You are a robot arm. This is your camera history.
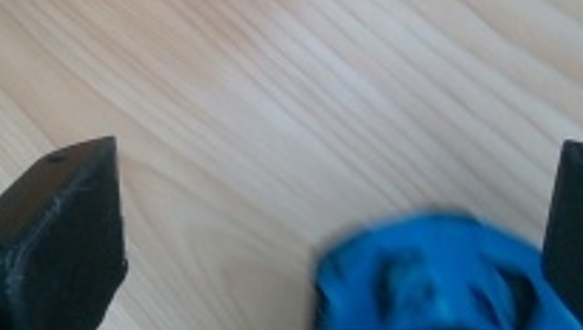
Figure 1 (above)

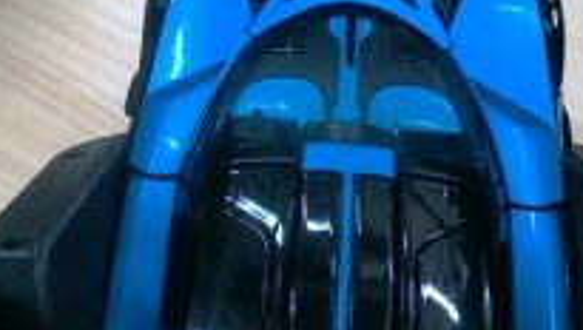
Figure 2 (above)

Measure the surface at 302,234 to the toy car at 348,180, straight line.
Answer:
about 9 mm
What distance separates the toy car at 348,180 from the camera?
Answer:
about 82 mm
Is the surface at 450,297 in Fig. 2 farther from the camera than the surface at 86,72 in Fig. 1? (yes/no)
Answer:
no
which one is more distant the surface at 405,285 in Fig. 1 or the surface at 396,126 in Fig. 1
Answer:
the surface at 396,126 in Fig. 1
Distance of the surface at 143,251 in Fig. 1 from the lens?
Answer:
about 175 mm
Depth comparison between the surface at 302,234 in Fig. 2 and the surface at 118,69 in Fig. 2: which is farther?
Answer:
the surface at 118,69 in Fig. 2
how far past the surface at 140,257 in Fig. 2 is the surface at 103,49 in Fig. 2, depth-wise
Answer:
about 133 mm
